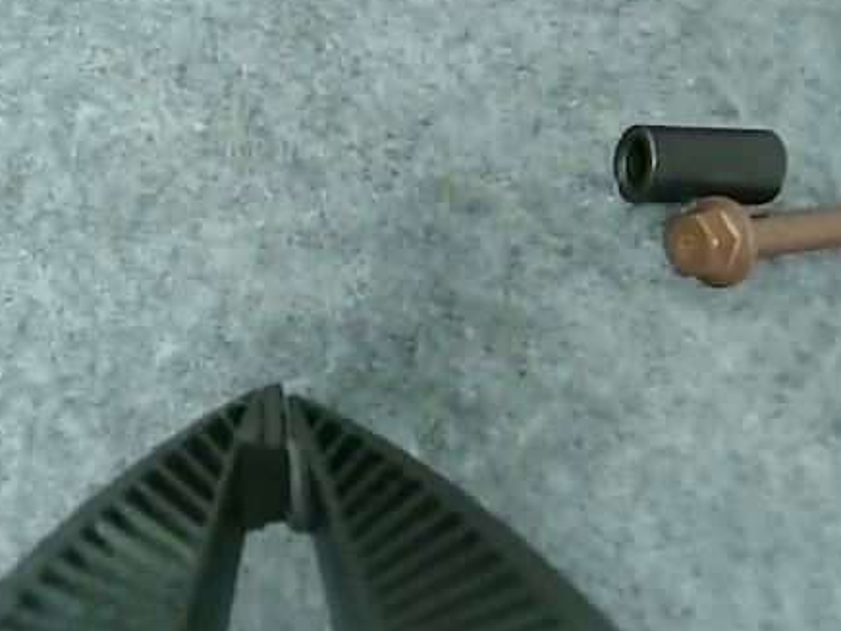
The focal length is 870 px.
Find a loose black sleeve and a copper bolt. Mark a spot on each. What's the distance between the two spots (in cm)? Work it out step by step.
Loose black sleeve: pixel (699, 166), depth ≈ 19.6 cm
Copper bolt: pixel (799, 228), depth ≈ 19.9 cm
Gap across the image ≈ 2.8 cm
Depth gap = 19.9 − 19.6 = 0.3 cm
Distance = √(gap across the image² + depth gap²) = √(2.8² + 0.3²) = 2.8 cm
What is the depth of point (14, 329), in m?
0.173
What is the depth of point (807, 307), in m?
0.205
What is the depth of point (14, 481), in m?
0.161
